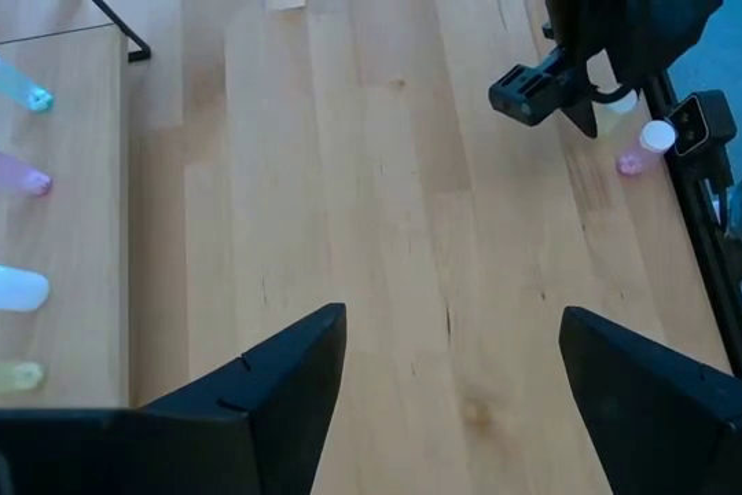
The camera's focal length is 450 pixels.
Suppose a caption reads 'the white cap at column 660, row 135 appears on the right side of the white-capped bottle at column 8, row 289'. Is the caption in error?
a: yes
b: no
b
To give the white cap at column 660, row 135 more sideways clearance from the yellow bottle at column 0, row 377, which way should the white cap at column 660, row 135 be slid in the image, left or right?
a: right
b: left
a
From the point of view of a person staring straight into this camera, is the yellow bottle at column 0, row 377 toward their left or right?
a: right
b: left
a
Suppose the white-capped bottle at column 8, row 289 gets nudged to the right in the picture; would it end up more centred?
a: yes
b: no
a
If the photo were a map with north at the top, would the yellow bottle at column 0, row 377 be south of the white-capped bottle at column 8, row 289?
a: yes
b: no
a
